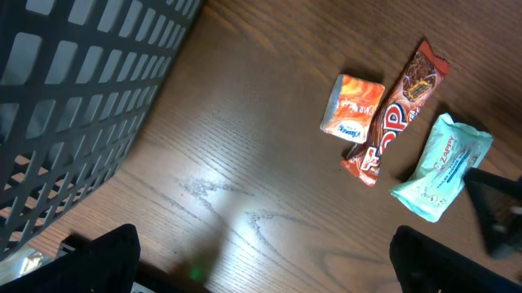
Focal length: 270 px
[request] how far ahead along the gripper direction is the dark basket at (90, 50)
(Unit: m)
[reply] 0.103 metres.
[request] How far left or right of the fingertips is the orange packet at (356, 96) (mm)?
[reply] 109 millimetres to the right.
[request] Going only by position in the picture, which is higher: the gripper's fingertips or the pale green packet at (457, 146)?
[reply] The pale green packet at (457, 146).
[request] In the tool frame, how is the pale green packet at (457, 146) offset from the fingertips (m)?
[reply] 0.229 metres to the right, then 0.064 metres down, then 0.207 metres forward.
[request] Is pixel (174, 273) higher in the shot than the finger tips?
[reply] No.
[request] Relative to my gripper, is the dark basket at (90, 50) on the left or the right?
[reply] Left.
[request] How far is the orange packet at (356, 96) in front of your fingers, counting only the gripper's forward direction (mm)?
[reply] 233 millimetres.
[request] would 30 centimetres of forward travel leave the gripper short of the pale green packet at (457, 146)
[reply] No.
